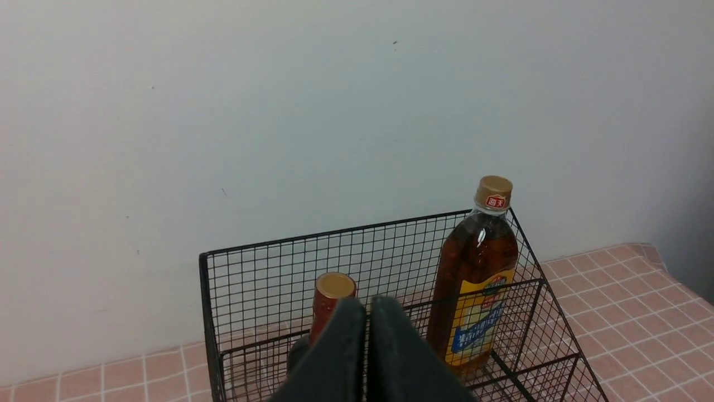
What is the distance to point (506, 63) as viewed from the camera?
647 mm

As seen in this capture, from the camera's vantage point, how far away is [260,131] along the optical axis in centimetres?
56.1

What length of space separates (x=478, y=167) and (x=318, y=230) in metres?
0.248

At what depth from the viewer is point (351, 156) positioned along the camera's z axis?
0.627m

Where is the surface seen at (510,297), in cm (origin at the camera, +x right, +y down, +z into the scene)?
(17.7, 10.6, 59.1)

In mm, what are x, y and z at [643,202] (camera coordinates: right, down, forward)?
(525, -9, 936)

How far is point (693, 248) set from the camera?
112.0cm

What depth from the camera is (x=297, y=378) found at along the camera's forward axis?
3.15 inches

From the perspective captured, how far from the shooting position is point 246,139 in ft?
1.837

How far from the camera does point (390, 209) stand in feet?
2.303

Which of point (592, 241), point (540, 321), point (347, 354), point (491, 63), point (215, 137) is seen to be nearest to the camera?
point (347, 354)

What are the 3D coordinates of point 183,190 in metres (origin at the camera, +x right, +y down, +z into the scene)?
(-0.195, -0.019, 0.561)

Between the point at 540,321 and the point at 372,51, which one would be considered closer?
the point at 372,51

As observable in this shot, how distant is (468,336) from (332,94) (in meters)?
0.318

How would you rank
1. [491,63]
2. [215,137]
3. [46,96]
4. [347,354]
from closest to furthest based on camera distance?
[347,354]
[46,96]
[215,137]
[491,63]

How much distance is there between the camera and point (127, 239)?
567 millimetres

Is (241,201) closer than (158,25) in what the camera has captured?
No

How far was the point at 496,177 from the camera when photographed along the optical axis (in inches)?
20.43

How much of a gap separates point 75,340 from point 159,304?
10.4 centimetres

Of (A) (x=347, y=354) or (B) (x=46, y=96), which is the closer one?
(A) (x=347, y=354)

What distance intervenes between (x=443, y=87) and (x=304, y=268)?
0.302 metres

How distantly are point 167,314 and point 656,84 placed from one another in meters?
0.785

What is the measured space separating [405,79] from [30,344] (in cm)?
53.9
